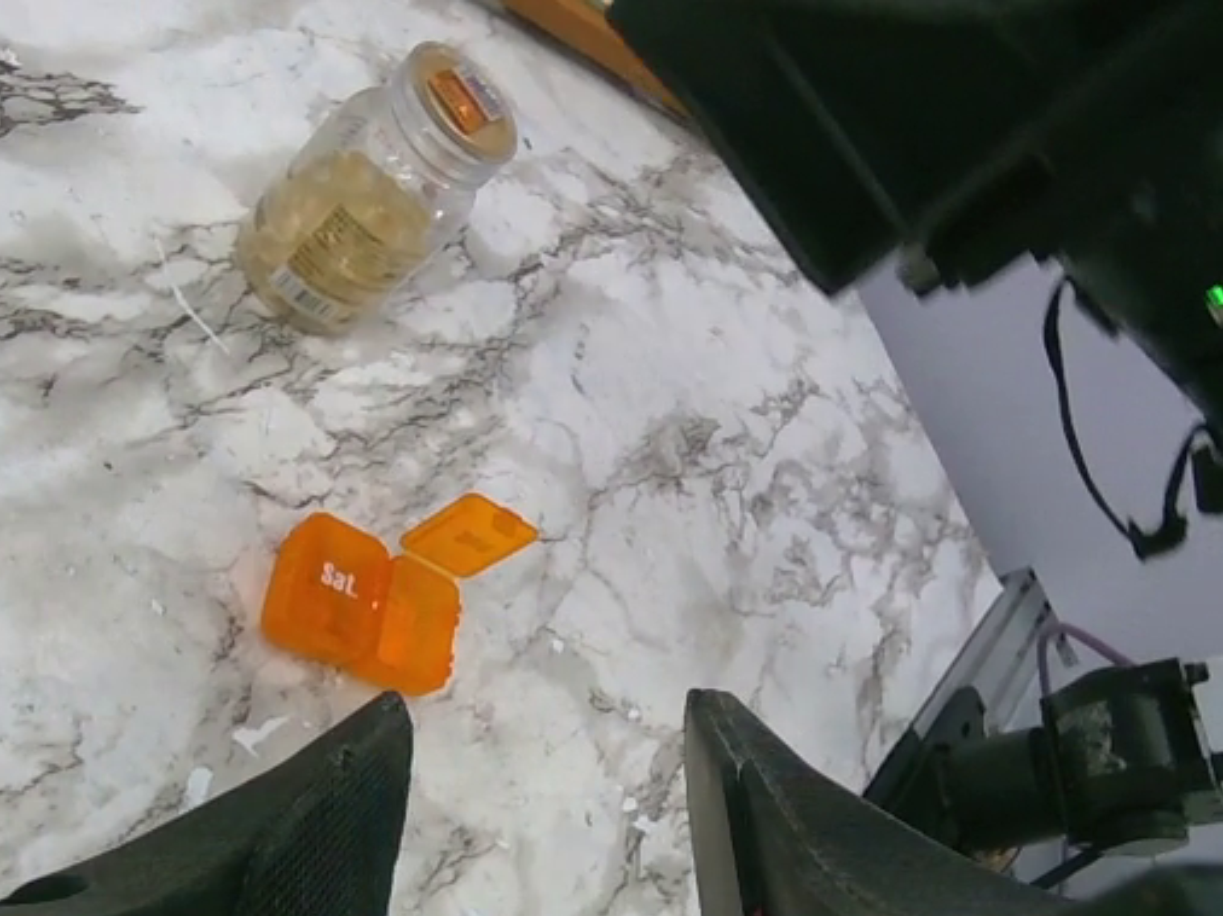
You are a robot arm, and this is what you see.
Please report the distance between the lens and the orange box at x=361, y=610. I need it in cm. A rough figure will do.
28 centimeters.

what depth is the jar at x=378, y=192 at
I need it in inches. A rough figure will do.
I'd say 11 inches.

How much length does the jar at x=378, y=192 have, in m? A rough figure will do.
About 0.10 meters, I think.

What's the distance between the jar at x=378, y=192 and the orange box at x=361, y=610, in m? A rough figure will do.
Approximately 0.12 meters.

